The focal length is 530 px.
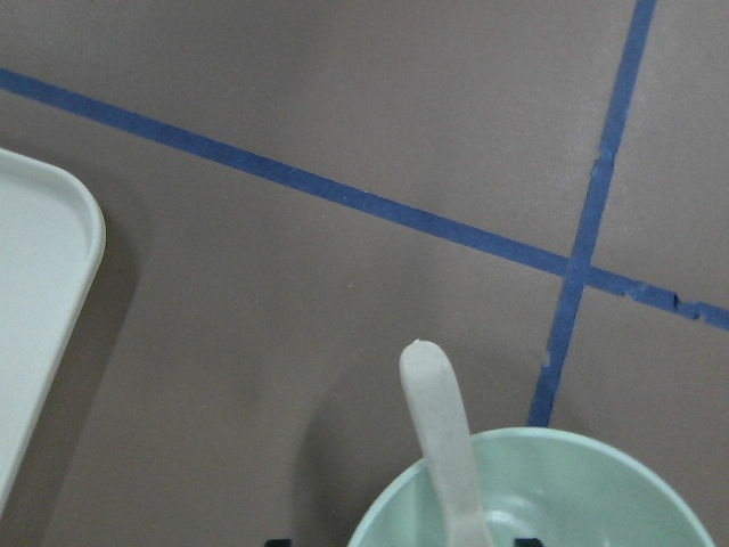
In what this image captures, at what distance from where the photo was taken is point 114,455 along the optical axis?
0.24 meters

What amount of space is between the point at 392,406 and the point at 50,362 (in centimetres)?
15.7

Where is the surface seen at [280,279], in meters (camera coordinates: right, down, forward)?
(-0.040, 0.001, 0.252)

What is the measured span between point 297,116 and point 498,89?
0.10m

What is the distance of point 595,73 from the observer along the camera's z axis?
0.27 m

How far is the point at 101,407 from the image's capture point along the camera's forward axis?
23.9cm

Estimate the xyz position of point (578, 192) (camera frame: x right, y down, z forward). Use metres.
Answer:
(0.106, -0.042, 0.263)

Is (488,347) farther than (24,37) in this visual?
No

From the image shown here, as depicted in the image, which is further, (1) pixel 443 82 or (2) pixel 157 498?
(1) pixel 443 82

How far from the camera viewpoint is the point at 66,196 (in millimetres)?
250

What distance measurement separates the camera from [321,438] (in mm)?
240

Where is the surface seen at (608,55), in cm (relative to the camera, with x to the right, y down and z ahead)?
(12.7, -11.6, 27.6)

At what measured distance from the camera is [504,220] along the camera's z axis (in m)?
0.26

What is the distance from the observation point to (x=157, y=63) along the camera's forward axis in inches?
10.59

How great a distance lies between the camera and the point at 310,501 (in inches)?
9.26

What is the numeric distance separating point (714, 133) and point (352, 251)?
195 mm

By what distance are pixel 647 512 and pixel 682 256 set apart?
12.1cm

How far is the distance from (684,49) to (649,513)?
231 millimetres

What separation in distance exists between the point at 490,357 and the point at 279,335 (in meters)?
0.10

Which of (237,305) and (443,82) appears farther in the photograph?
(443,82)

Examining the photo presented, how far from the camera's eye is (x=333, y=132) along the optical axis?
0.27 m
